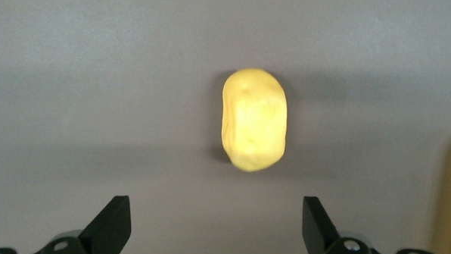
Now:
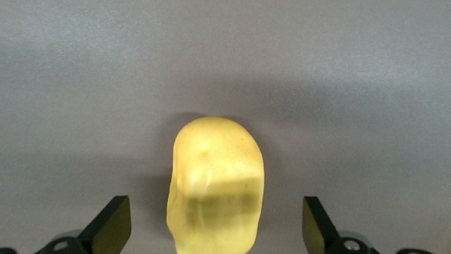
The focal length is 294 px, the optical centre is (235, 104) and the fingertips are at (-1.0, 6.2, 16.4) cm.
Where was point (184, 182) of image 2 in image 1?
[233, 110]
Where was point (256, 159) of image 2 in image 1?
[279, 93]
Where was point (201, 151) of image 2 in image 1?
[243, 88]
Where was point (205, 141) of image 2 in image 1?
[245, 82]
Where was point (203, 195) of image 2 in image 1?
[247, 117]
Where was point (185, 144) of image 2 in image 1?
[232, 86]
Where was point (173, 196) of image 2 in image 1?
[226, 123]
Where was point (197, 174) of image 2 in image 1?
[241, 103]
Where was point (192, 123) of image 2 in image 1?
[235, 73]
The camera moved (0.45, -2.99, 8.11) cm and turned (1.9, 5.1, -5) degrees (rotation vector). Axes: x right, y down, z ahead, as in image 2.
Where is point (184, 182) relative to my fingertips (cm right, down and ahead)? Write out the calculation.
Match in image 1: (233, 110)
Lens distortion: small
Corrected for the turn = (233, 110) rotated by (-1.9, -5.1, 5) degrees = (206, 118)
Parallax in y = 118 − 182 = -64 px
Pixels from centre = 118 − 104 = 14 px
Depth = (focal length × move down − pixels from centre × move ahead) ÷ parallax = (294 × (-2.99) − 14 × 8.11) ÷ (-64) = (-879.06 − 113.54) ÷ (-64) = -992.6 ÷ (-64) = 15.5 cm
Right of the camera = (x − centre x) × depth ÷ focal length = (184 − 235) × 15.5 ÷ 294 = -2.7 cm
Down from the camera = (y − centre y) × depth ÷ focal length = (182 − 104) × 15.5 ÷ 294 = 4.1 cm
Offset = (right, down, depth) − fingertips = (-2.7, 4.1, 15.5) − (-1.0, 6.2, 16.4) = (-1.7, -2.1, -0.9) cm
Between the fingers? no
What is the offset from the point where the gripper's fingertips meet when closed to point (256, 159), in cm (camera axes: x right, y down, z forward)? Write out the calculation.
Match in image 1: (279, 93)
Lens distortion: small
Corrected for the turn = (279, 93) rotated by (-1.9, -5.1, 5) degrees = (253, 106)
Parallax in y = 106 − 159 = -53 px
Pixels from centre = 106 − 104 = 2 px
Depth = (focal length × move down − pixels from centre × move ahead) ÷ parallax = (294 × (-2.99) − 2 × 8.11) ÷ (-53) = (-879.06 − 16.22) ÷ (-53) = -895.28 ÷ (-53) = 16.9 cm
Right of the camera = (x − centre x) × depth ÷ focal length = (256 − 235) × 16.9 ÷ 294 = 1.2 cm
Down from the camera = (y − centre y) × depth ÷ focal length = (159 − 104) × 16.9 ÷ 294 = 3.2 cm
Offset = (right, down, depth) − fingertips = (1.2, 3.2, 16.9) − (-1.0, 6.2, 16.4) = (2.2, -3.0, 0.5) cm
Between the fingers? no
